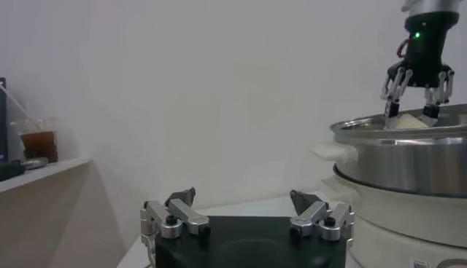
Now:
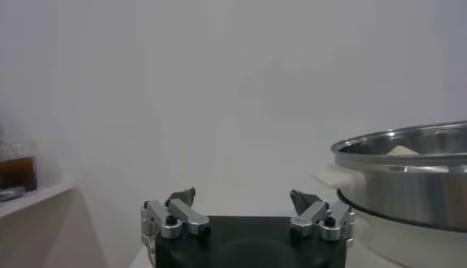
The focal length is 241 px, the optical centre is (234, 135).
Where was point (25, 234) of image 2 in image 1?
[47, 201]
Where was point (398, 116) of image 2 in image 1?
[405, 102]
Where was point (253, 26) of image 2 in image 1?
[263, 8]
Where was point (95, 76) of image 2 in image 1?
[110, 56]
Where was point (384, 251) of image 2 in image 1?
[373, 219]
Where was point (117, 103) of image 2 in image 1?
[131, 82]
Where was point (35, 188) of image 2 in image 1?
[56, 160]
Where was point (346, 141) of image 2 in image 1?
[346, 122]
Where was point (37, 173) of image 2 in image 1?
[57, 147]
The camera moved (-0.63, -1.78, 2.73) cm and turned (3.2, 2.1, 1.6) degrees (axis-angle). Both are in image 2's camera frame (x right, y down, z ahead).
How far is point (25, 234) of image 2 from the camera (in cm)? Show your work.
Same point in image 1: (47, 201)
Lens distortion: small
Corrected for the turn = (47, 201) rotated by (-3.2, -2.1, -1.6) degrees = (31, 224)
Parallax in y = 224 - 234 = -10 px
Pixels from centre = 224 - 135 = 89 px
Depth = (focal length * move down - pixels from centre * move ahead) / parallax = (241 * (-1.78) - 89 * 2.73) / (-10) = (-428.98 - 242.97) / (-10) = -671.95 / (-10) = 67.2 cm
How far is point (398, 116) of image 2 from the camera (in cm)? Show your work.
Same point in image 1: (405, 102)
Lens distortion: small
Corrected for the turn = (405, 102) rotated by (-3.2, -2.1, -1.6) degrees = (390, 112)
Parallax in x = 390 - 398 = -8 px, too small to triangulate
Depth by eye ~ 68.4 cm
